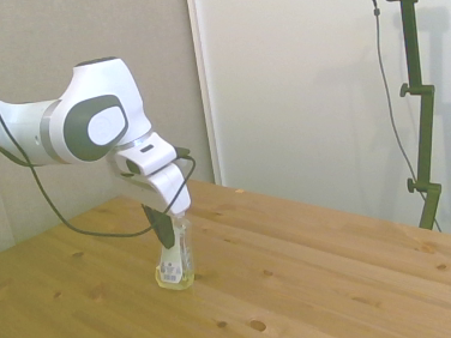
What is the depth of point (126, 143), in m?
0.731
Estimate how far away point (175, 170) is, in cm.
72.6
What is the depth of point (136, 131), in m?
0.732
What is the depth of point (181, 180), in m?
0.728
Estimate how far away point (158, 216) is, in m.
0.798
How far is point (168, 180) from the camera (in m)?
0.715
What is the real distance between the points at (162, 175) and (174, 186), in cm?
2.5
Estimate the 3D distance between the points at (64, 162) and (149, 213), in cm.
20.6
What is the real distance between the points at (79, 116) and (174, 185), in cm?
17.7
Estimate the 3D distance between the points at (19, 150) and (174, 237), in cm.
30.2
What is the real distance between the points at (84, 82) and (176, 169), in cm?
18.7
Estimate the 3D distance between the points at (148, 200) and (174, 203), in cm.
7.5
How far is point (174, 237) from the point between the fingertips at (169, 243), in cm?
1.6
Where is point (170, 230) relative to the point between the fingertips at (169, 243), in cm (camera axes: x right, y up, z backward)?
0.4, 2.7, 1.6
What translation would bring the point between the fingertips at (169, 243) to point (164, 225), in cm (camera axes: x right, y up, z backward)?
-0.4, 3.8, 2.8
